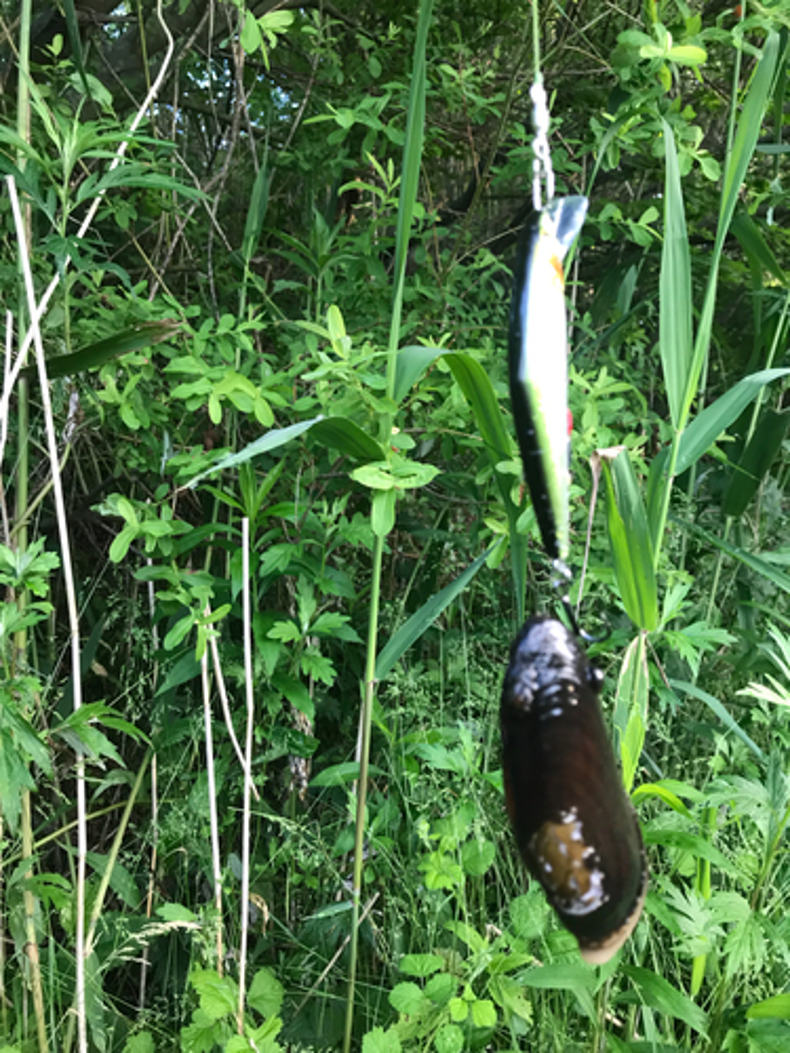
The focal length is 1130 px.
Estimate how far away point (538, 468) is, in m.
0.493
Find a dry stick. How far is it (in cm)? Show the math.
Position in the image: (247, 773)
Endpoints: (243, 1030), (247, 521)
Apparent size = sqrt((247 - 243)^2 + (1030 - 521)^2) = 509 px
Physical size ≈ 50.5 cm
Distance = focal length * physical size / apparent size = 1130 * 50.5 / 509 = 112.1 cm
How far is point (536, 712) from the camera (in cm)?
48.7
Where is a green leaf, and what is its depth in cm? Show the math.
Position in the image: (727, 201)
Endpoints: (681, 424), (769, 32)
Apparent size = sqrt((769 - 681)^2 + (424 - 32)^2) = 402 px
Physical size ≈ 26.7 cm
Distance = focal length * physical size / apparent size = 1130 * 26.7 / 402 = 75.1 cm
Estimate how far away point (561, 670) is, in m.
0.492
